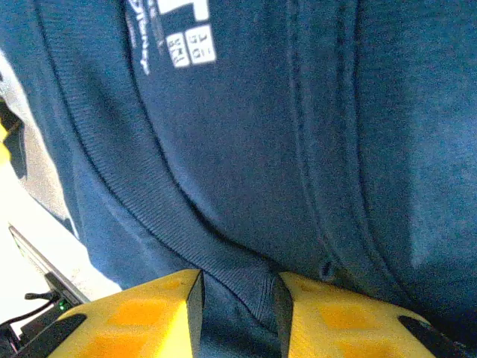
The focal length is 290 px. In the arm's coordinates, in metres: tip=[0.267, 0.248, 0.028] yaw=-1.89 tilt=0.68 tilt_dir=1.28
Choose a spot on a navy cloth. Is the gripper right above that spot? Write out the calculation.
Navy cloth: at (303, 149)
Going straight down, the gripper lands at: (245, 280)
Offset right in the picture ≈ 0.013 m
Offset up in the picture ≈ 0.047 m
Picture right, in the arm's axes = (cos(yaw), sin(yaw)) = (cos(-1.89), sin(-1.89)) = (-0.314, -0.949)
Picture up, in the arm's axes = (-sin(yaw), cos(yaw)) = (0.949, -0.314)
Move = offset right × picture right + offset up × picture up = 0.013 × (-0.314, -0.949) + 0.047 × (0.949, -0.314) = (0.041, -0.027) m
Target = tip + move = (0.267, 0.248) + (0.041, -0.027) = (0.308, 0.221) m
Length of the move = √(0.041² + (-0.027)²) = 0.049 m
Lined up (within 0.02 m)? 0.049 ≥ 0.02, so no
